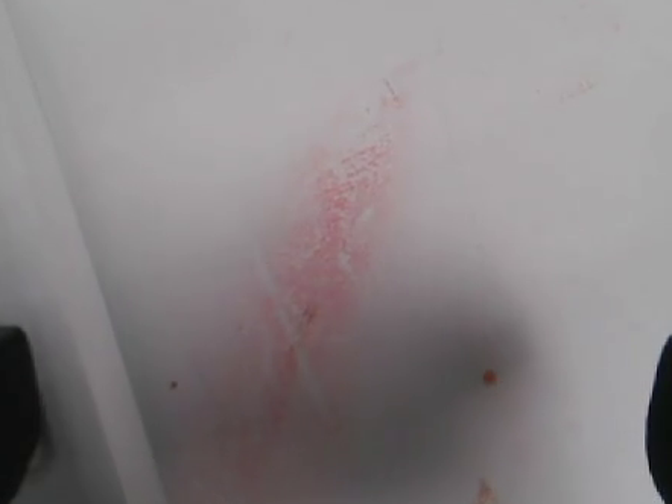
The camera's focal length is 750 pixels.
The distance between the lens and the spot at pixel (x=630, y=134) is 163 mm.
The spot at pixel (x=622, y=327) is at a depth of 158 mm.
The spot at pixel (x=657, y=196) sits 161 mm from the camera.
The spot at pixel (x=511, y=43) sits 165 mm from the camera.
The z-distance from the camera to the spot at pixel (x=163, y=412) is 155 mm.
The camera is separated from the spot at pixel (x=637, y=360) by 158 mm.
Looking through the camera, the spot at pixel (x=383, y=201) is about 161 mm away.
